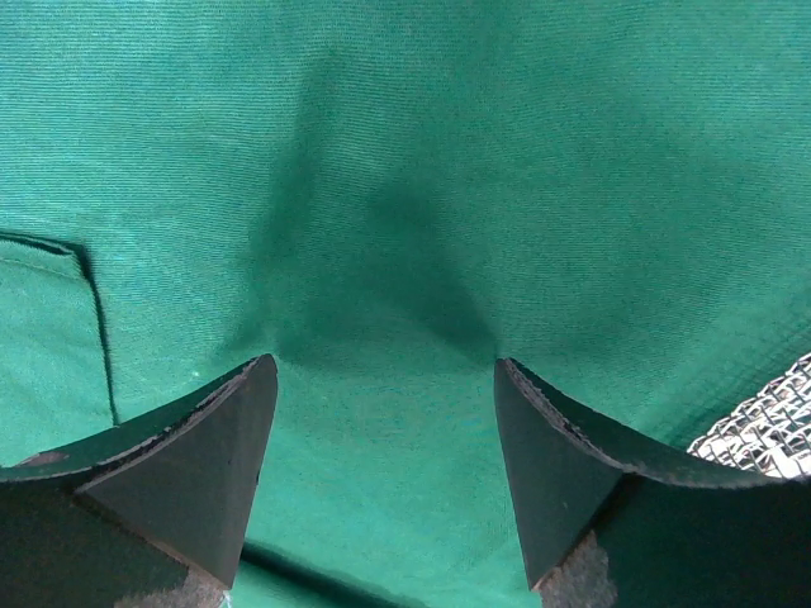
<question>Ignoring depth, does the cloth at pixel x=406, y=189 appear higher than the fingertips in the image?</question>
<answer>Yes.</answer>
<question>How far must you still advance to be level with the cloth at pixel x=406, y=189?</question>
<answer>0.02 m.</answer>
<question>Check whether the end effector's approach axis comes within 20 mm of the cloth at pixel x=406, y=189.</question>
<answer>No.</answer>
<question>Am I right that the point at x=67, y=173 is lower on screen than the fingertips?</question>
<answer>No.</answer>
